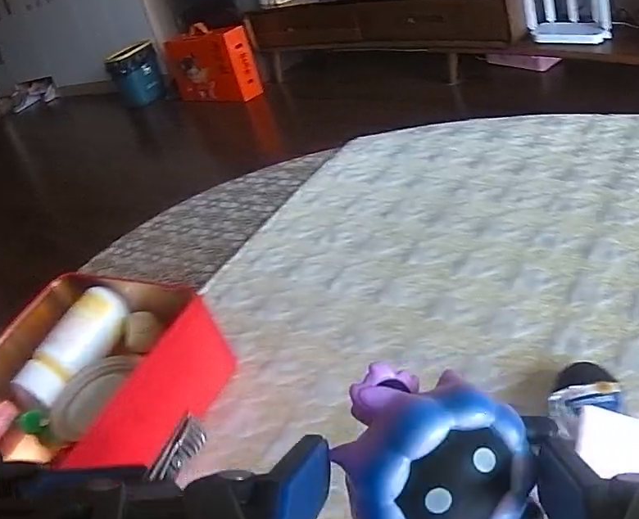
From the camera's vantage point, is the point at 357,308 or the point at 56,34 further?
the point at 56,34

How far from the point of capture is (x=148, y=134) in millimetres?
2572

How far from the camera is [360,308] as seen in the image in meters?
0.425

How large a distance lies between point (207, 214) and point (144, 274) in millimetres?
97

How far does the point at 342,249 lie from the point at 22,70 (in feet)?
15.408

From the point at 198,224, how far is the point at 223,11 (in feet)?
6.926

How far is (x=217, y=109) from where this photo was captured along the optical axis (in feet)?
8.211

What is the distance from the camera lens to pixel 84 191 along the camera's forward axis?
229.9 centimetres

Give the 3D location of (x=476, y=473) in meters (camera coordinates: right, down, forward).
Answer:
(0.033, 0.046, 0.123)

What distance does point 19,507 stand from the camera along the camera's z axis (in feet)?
0.514

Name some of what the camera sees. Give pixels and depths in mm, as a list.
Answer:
- blue-purple toy [439, 485]: 124 mm

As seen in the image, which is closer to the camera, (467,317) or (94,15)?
(467,317)

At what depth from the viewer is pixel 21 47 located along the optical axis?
402.2 centimetres

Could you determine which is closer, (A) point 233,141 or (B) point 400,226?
(B) point 400,226

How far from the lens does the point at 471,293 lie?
402mm

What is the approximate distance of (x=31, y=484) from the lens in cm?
19.2

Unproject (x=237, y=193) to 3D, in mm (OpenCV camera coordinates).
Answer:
(-88, -70, 646)

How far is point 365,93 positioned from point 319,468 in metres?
2.119
